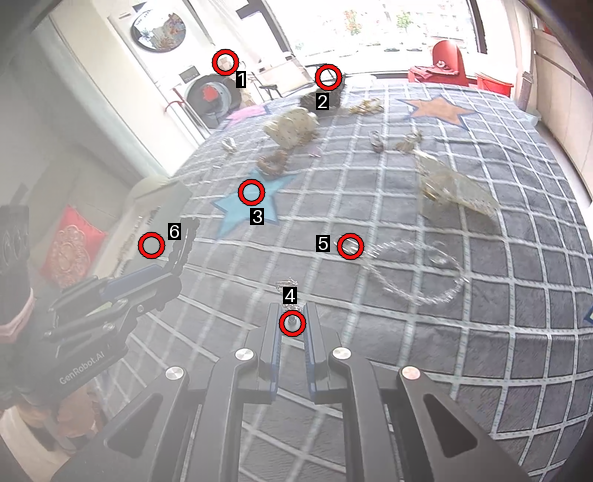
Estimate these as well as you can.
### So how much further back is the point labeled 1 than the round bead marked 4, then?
132.0 cm.

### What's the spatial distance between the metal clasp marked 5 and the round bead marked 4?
9.1 cm.

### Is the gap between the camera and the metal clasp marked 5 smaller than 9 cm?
No.

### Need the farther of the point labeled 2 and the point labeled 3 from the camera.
The point labeled 2.

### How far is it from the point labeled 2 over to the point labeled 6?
179.8 cm.

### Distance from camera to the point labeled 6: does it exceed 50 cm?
No.

